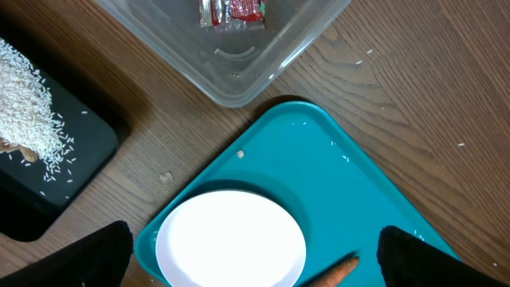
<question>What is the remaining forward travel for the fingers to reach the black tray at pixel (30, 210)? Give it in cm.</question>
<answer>17.2cm</answer>
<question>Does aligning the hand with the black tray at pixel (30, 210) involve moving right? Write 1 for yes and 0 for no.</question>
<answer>0</answer>
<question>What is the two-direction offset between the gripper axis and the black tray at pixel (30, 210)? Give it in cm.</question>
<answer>27.2cm to the left and 13.6cm down</answer>
